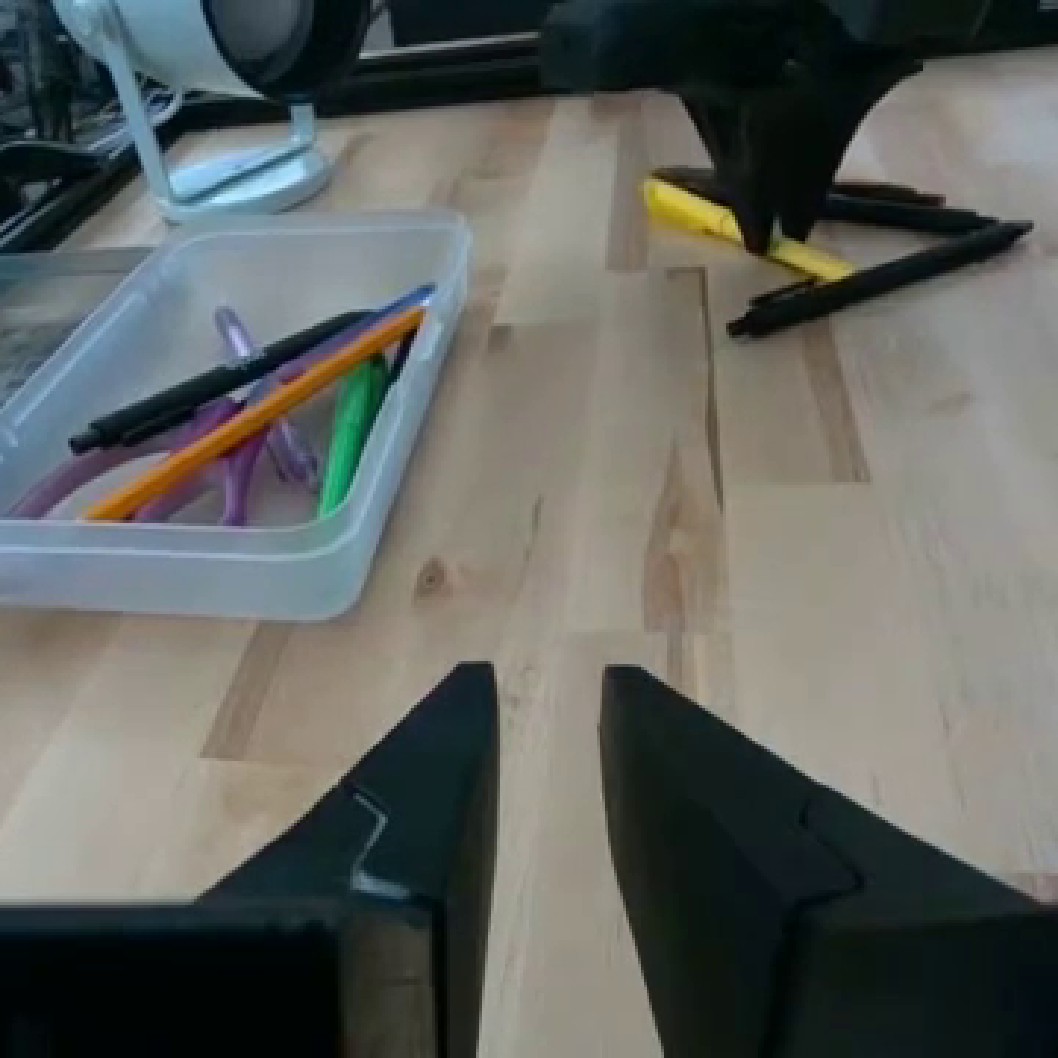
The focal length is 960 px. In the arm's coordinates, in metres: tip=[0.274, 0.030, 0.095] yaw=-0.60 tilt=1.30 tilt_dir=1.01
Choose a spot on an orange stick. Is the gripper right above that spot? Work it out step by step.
Orange stick: pixel (180, 465)
Spot straight below the gripper: below the picture
Error right in the picture: about -0.105 m
Error up in the picture: about 0.172 m
Picture right, in the arm's axes = (cos(yaw), sin(yaw)) = (cos(-0.60), sin(-0.60)) = (0.825, -0.565)
Picture up, in the arm's axes = (-sin(yaw), cos(yaw)) = (0.565, 0.825)
Move = error right * picture right + error up * picture up = -0.105 * (0.825, -0.565) + 0.172 * (0.565, 0.825) = (0.011, 0.201) m
New position = tip + move = (0.274, 0.030) + (0.011, 0.201) = (0.285, 0.231) m
Distance to move = sqrt(0.011^2 + 0.201^2) = 0.201 m
Lined up (within 0.02 m)? 0.201 >= 0.02, so no
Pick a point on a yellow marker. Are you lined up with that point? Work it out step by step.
Yellow marker: pixel (677, 207)
Spot straight below the gripper: below the picture
Error right in the picture: about 0.081 m
Error up in the picture: about 0.369 m
Picture right, in the arm's axes = (cos(yaw), sin(yaw)) = (cos(-0.60), sin(-0.60)) = (0.825, -0.565)
Picture up, in the arm's axes = (-sin(yaw), cos(yaw)) = (0.565, 0.825)
Move = error right * picture right + error up * picture up = 0.081 * (0.825, -0.565) + 0.369 * (0.565, 0.825) = (0.275, 0.259) m
New position = tip + move = (0.274, 0.030) + (0.275, 0.259) = (0.549, 0.289) m
Distance to move = sqrt(0.275^2 + 0.259^2) = 0.378 m
Lined up (within 0.02 m)? 0.378 >= 0.02, so no
